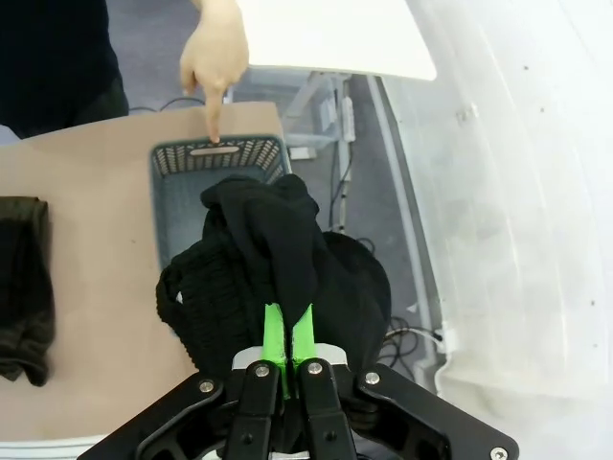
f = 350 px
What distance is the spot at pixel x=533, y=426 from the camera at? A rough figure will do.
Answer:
About 1.12 meters.
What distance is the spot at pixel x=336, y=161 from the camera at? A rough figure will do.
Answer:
About 1.80 meters.
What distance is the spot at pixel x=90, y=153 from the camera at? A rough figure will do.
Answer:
About 0.57 meters.
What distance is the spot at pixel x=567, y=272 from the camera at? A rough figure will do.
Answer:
About 1.02 meters.
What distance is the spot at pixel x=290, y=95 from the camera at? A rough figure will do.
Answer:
About 1.71 meters.
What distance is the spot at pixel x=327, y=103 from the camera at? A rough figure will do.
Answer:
About 1.75 meters.
